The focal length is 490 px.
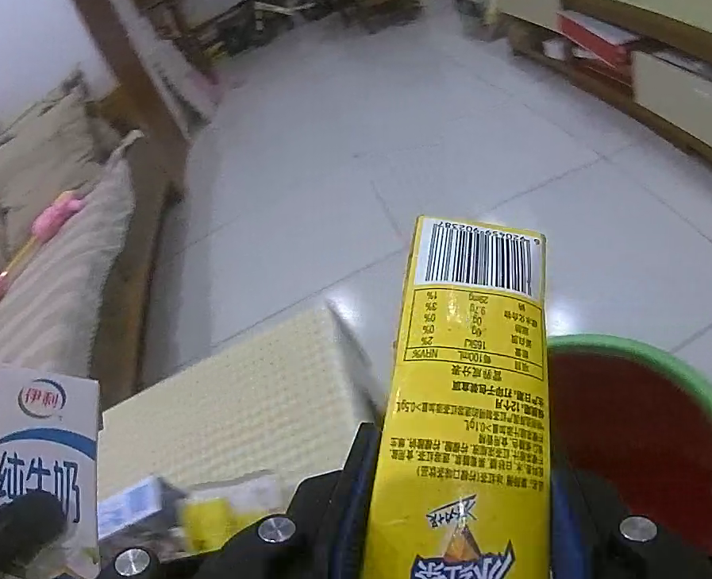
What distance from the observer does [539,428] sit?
0.096 metres

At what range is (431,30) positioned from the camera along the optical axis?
2439mm

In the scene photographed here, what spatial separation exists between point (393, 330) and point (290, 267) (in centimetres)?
42.8

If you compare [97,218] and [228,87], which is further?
[228,87]

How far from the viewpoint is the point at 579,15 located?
1.193 meters

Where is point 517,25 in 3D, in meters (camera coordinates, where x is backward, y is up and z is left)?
(-1.615, 1.034, -0.568)

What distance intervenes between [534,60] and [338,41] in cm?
162.5

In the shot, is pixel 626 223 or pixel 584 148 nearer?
pixel 626 223

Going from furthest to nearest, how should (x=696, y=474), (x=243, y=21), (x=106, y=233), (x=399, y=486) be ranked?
(x=243, y=21) > (x=106, y=233) > (x=696, y=474) > (x=399, y=486)

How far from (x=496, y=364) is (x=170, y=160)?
7.349ft

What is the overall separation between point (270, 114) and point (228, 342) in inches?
59.13

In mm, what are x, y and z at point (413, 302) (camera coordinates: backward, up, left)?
(-115, -3, -14)

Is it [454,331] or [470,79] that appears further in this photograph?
[470,79]

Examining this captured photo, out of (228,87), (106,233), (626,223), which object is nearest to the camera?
(626,223)

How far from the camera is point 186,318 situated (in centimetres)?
138.6

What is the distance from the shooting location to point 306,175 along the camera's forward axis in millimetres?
1682

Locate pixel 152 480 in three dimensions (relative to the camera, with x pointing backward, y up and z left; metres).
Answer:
(-0.357, -0.150, 0.174)

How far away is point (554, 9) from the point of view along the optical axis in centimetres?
129.2

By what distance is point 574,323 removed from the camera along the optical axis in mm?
854

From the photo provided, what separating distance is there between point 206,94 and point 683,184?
9.125ft

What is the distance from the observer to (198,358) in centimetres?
123.0

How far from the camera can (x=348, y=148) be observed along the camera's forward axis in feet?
5.576

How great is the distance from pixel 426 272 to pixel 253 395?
351mm
